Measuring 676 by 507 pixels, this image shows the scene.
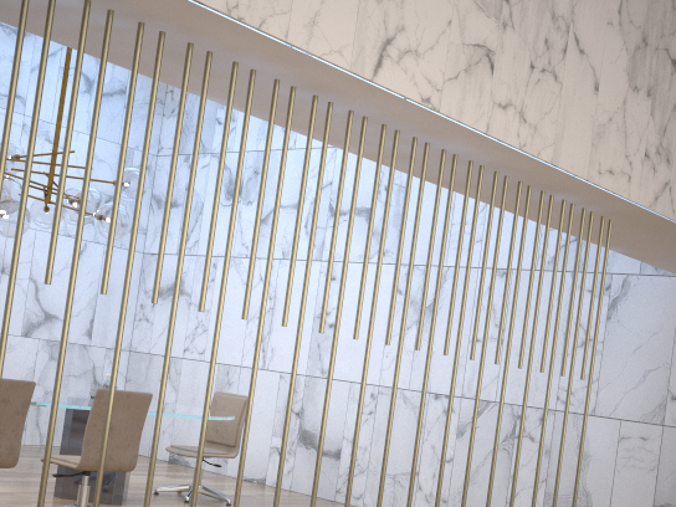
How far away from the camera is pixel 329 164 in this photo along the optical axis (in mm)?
12103

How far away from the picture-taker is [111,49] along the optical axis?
458 cm

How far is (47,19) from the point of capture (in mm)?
3693

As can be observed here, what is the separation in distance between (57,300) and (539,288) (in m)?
8.07

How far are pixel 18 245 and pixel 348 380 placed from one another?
8.01m

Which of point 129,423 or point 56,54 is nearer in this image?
point 129,423

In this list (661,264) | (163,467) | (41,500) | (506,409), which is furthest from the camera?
(163,467)

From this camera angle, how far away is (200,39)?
4.28 meters

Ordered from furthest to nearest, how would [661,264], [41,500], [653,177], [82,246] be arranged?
[82,246], [661,264], [653,177], [41,500]

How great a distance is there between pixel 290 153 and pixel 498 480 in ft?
14.8

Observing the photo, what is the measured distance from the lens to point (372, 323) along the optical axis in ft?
16.6

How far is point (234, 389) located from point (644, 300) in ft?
16.2

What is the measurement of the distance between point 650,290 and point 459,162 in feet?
13.7

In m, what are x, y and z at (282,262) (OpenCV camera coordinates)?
(-0.62, 0.11, 12.30)

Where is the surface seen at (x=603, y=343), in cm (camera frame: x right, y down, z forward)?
(231, 79, 969)

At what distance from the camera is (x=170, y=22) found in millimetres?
4122

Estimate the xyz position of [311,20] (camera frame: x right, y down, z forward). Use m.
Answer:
(-0.10, -0.88, 4.28)

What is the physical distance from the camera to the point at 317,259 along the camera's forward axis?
1198cm

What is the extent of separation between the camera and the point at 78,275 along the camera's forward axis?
517 inches

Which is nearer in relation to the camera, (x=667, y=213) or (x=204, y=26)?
(x=204, y=26)

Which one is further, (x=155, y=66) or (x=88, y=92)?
(x=88, y=92)

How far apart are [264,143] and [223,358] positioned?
2.53 meters

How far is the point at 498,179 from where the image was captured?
6.26 meters
